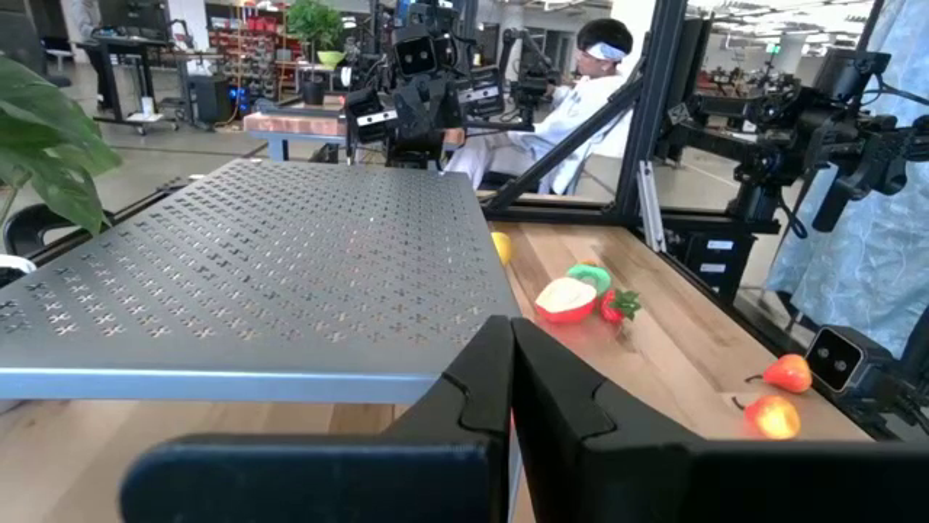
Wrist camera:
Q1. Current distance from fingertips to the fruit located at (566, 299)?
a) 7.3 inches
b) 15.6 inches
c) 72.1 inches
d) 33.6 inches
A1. b)

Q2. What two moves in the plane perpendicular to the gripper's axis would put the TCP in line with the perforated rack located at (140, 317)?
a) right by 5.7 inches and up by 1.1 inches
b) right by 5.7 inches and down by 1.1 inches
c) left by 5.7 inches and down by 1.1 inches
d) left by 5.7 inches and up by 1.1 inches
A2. c)

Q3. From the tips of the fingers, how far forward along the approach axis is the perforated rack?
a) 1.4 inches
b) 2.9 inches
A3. b)

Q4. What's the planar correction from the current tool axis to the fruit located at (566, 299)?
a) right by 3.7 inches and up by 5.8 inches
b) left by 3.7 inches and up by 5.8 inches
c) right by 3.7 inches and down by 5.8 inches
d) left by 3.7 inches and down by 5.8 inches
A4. c)

